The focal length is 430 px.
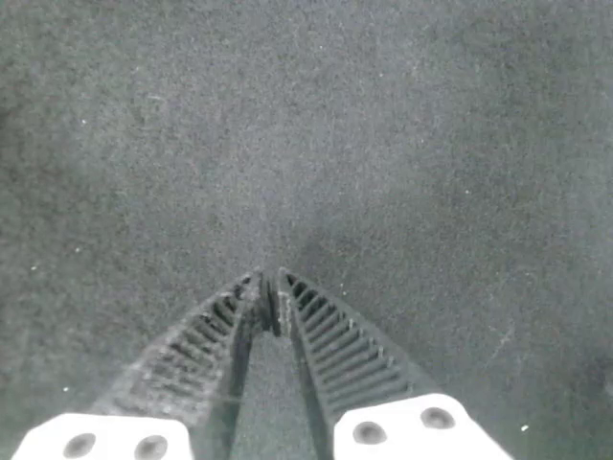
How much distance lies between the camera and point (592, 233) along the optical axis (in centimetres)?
15.3

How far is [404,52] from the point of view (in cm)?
15.3

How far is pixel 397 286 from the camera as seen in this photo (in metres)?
0.149

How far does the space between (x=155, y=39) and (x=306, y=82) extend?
0.174 ft

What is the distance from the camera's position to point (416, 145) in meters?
0.152

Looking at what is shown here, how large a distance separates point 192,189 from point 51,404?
3.26 inches

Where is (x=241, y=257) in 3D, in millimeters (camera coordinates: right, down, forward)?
(-20, 11, 146)

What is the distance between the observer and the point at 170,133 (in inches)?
5.79

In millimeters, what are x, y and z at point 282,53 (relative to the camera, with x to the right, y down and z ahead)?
(-6, -59, 151)

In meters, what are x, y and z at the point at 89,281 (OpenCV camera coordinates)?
(-0.069, 0.019, 0.143)

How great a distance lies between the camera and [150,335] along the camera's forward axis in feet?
0.470

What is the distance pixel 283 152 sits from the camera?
0.488ft

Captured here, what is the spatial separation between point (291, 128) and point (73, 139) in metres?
0.073

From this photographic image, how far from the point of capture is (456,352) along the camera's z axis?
0.149 m

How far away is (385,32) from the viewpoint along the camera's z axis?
0.153 meters

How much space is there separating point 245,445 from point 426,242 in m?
0.090

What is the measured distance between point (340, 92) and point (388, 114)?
1.8cm

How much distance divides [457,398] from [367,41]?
12.6cm
